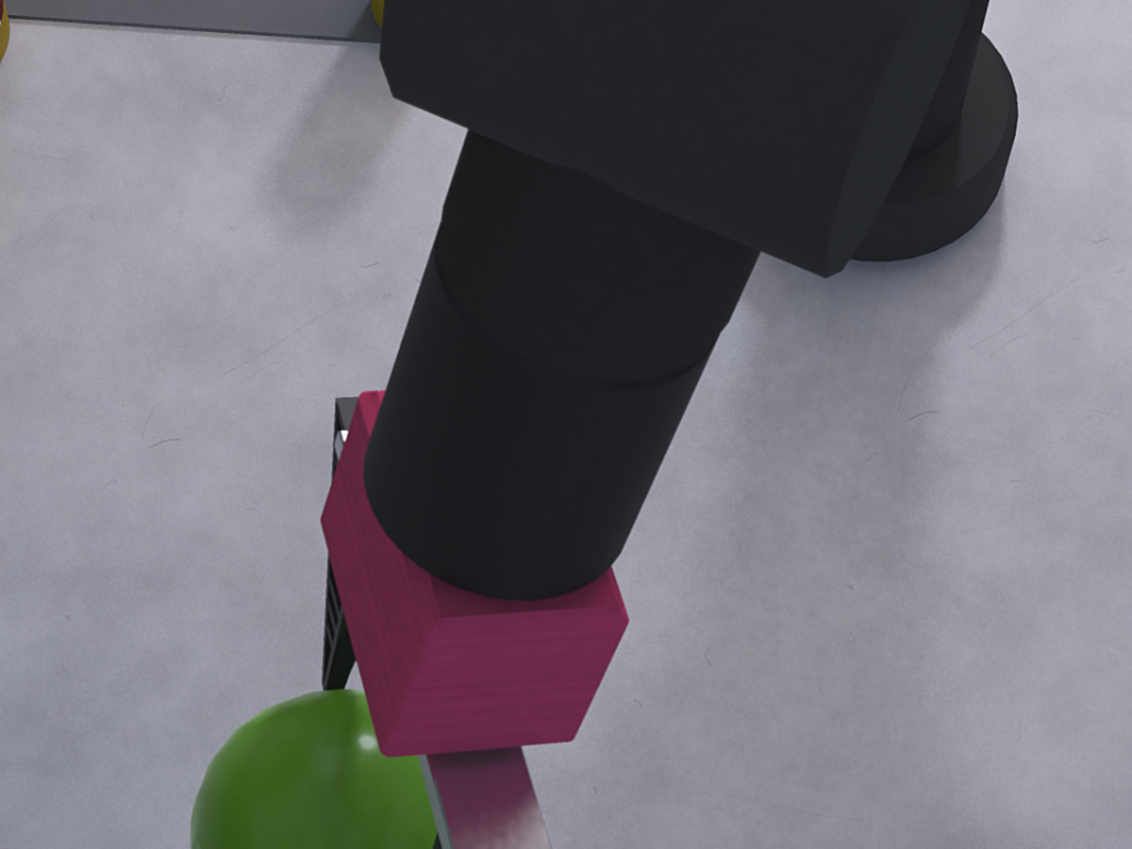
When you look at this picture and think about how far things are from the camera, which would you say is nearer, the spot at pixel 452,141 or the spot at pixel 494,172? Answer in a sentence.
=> The spot at pixel 494,172 is closest.
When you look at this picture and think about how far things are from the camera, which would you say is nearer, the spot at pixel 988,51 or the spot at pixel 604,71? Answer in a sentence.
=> The spot at pixel 604,71 is closest.
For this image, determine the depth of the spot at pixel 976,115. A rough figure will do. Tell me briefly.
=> Depth: 978 millimeters.
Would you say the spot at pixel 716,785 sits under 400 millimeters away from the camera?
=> no
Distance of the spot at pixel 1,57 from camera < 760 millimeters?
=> no
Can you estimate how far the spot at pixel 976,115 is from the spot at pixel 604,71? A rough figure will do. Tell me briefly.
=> roughly 555 millimeters
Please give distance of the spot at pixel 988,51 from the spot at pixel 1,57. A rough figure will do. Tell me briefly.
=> Close to 353 millimeters.
